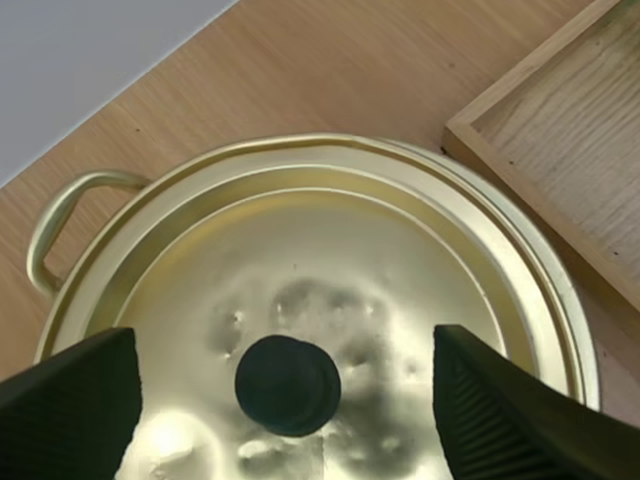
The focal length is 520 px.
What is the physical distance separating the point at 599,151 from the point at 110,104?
0.255 metres

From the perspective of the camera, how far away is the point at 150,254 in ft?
0.584

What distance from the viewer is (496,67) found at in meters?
0.257

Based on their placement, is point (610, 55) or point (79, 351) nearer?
point (79, 351)

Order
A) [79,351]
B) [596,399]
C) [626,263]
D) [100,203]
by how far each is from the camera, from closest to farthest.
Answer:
[79,351] → [596,399] → [626,263] → [100,203]

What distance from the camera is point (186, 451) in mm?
162

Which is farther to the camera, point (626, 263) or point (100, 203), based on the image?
point (100, 203)

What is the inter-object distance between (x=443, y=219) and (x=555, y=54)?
11.8 centimetres

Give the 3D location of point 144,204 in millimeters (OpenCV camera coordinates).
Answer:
(-61, -12, 183)

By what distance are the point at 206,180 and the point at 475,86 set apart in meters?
0.151

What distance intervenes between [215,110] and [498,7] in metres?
0.160

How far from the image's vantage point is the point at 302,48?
0.280 metres

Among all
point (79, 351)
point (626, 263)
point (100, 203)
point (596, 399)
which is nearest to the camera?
point (79, 351)

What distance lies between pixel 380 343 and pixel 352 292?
1.8 cm

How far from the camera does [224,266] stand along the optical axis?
0.581 ft

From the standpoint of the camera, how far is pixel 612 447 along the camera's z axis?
6.1cm

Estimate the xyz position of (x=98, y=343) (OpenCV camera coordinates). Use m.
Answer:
(-0.043, 0.020, 0.102)

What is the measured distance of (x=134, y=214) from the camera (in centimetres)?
18.3

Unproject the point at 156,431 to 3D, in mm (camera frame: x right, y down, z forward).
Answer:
(-51, 59, 166)

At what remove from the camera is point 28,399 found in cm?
7.9

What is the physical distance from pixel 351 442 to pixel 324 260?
56 mm

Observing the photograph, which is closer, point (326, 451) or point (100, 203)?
point (326, 451)

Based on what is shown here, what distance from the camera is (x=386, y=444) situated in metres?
0.152
